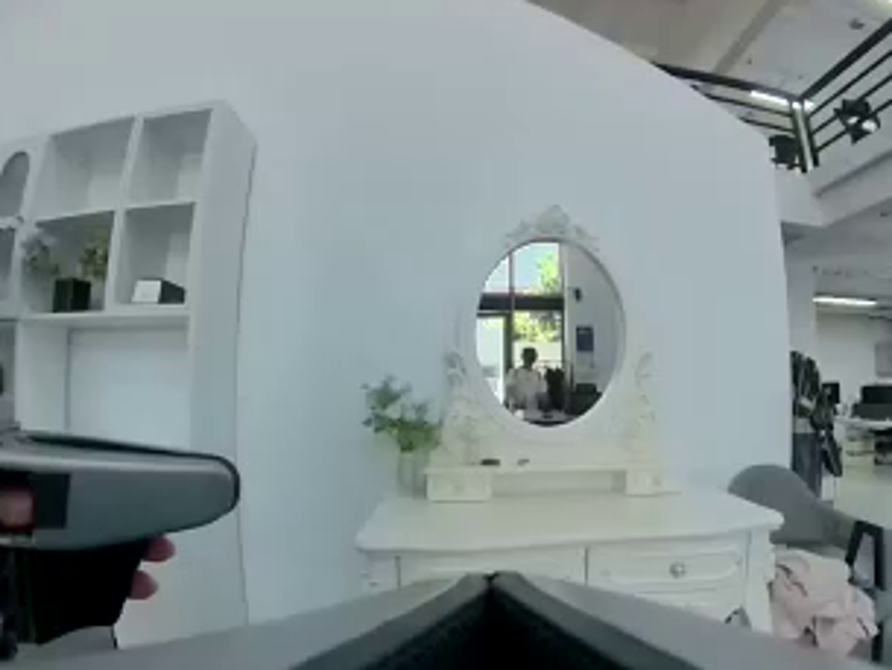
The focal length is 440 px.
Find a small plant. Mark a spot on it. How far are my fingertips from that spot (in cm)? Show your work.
Where the fingertips would meet: at (460, 563), depth ≈ 10.7 cm
Small plant: at (396, 416), depth ≈ 111.4 cm
Forward = object depth - fingertip depth = 111.4 - 10.7 = 100.7 cm
Right of the fingertips ≈ -22.7 cm
Down from the fingertips ≈ 10.5 cm
Distance = √(forward² + right² + down²) = √(100.7² + (-22.7)² + 10.5²) = 103.8 cm
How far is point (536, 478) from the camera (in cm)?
120.7
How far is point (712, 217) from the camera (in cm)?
138.6
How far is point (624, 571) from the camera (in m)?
0.895
